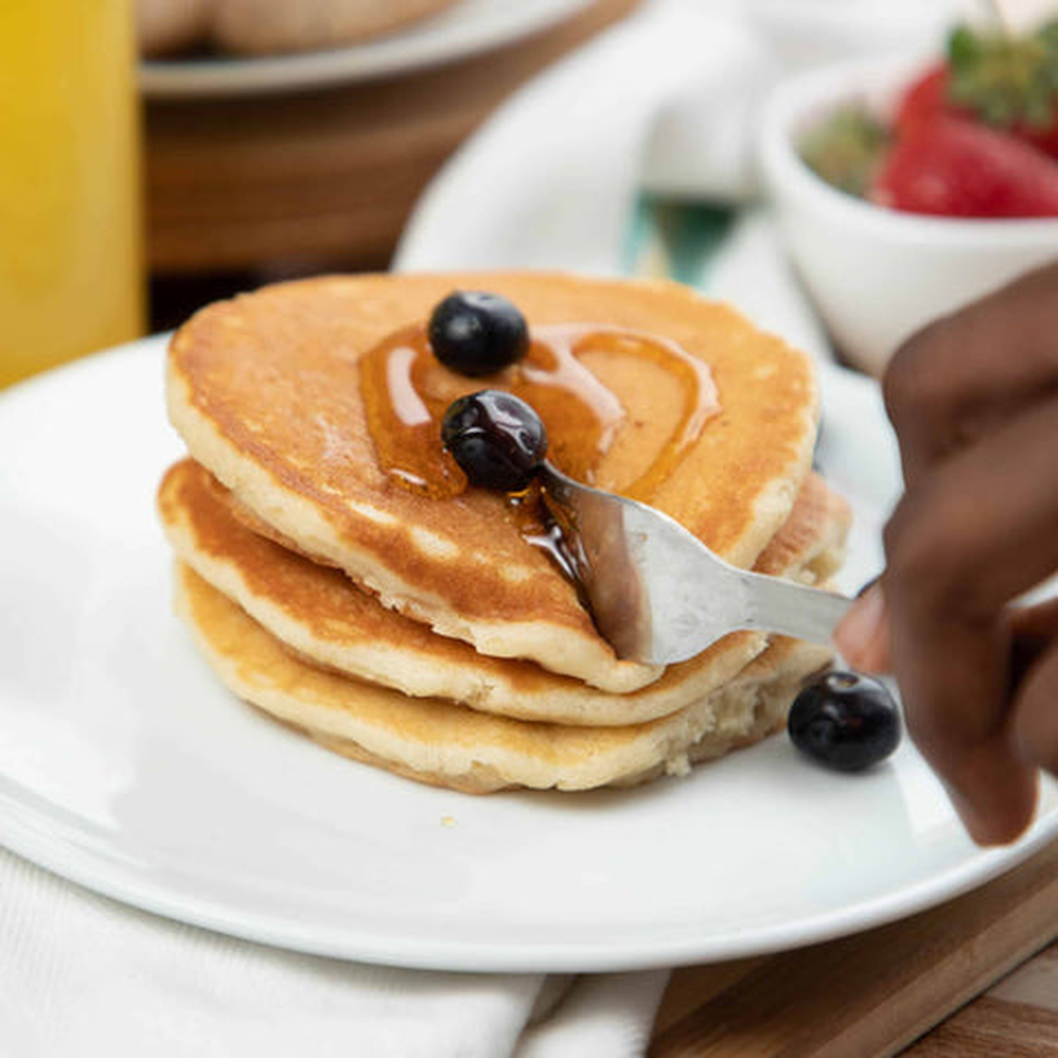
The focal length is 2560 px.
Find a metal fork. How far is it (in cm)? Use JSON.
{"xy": [671, 580], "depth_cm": 38.7}
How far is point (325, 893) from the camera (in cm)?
36.7
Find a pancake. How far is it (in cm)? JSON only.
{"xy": [437, 660], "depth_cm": 39.3}
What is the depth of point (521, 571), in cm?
39.4
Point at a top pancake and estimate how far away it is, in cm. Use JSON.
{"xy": [472, 538], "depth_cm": 39.7}
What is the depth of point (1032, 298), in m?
0.330
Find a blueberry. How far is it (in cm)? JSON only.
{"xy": [845, 721], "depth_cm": 39.7}
